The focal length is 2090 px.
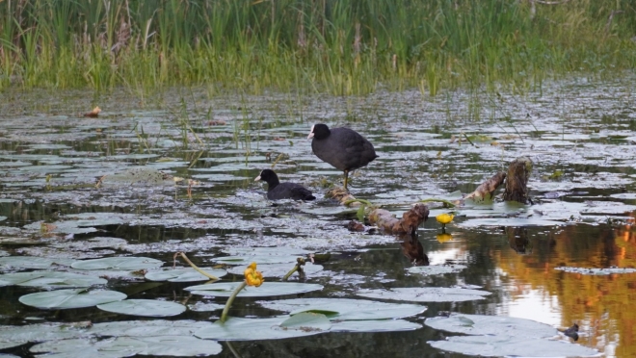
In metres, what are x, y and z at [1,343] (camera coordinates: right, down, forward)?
(-0.70, 0.36, 4.61)

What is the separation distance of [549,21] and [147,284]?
24219mm

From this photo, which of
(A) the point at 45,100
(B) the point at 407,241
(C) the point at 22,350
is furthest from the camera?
(A) the point at 45,100

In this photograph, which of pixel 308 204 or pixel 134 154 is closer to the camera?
pixel 308 204

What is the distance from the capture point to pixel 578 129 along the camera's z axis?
1447 cm

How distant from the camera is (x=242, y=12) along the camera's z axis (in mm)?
22047

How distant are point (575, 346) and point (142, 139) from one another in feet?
28.9

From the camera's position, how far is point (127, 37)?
21.6 metres

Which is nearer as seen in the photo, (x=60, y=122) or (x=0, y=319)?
(x=0, y=319)

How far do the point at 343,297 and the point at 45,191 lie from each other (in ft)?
15.0

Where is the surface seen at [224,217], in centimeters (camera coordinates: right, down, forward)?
(-37, 15, 829)

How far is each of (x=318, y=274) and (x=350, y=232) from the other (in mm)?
1522

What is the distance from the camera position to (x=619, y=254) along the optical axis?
258 inches

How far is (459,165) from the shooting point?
37.1ft

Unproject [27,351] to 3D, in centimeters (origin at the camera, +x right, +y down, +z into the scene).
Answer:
(-63, 38, 454)

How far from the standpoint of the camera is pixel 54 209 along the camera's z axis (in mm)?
8781

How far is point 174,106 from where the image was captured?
17.7 metres

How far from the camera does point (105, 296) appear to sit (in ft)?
17.7

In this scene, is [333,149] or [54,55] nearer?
[333,149]

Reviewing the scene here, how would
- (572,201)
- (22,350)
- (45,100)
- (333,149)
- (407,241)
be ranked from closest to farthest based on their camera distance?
1. (22,350)
2. (407,241)
3. (572,201)
4. (333,149)
5. (45,100)

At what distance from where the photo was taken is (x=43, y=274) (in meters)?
5.97

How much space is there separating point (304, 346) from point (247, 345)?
128 millimetres

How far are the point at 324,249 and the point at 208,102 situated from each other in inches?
462
